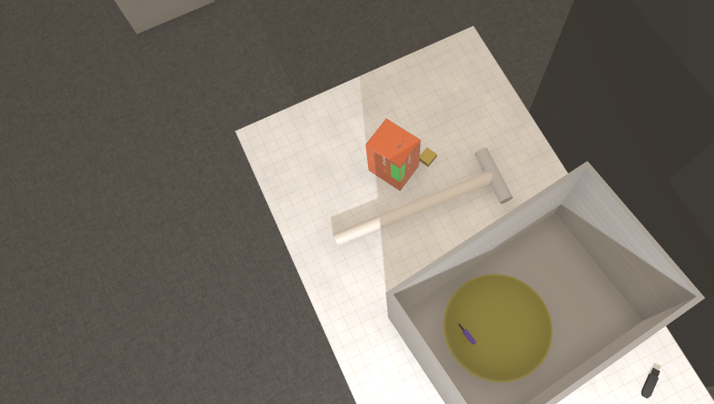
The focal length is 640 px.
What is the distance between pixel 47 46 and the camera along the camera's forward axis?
220.8 cm

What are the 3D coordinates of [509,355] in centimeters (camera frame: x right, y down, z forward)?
(26.7, 26.8, 111.6)

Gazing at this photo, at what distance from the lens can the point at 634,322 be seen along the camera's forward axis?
3.694ft

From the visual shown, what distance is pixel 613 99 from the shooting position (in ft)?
4.938

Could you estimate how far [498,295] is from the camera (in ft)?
3.762

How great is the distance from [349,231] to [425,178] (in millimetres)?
188

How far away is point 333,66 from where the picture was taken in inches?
83.05

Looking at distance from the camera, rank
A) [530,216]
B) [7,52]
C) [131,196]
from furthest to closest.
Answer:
1. [7,52]
2. [131,196]
3. [530,216]

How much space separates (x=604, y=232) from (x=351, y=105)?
550 mm

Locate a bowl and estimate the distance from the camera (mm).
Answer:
[498,327], 1134 mm

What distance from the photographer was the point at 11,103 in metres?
2.139

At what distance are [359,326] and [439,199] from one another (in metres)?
0.280

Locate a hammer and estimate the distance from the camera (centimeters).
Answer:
[434, 199], 120.3 centimeters

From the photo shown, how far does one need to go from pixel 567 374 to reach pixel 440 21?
137.9cm

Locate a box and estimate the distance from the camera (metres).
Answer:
(393,154), 1.134 metres

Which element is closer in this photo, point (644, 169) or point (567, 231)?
point (567, 231)

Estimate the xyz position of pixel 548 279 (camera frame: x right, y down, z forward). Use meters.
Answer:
(0.348, 0.142, 1.161)

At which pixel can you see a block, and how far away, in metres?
[428, 156], 1.245 metres

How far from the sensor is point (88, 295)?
189.8cm

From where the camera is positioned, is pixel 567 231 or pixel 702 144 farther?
pixel 702 144

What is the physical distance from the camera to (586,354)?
1.113m
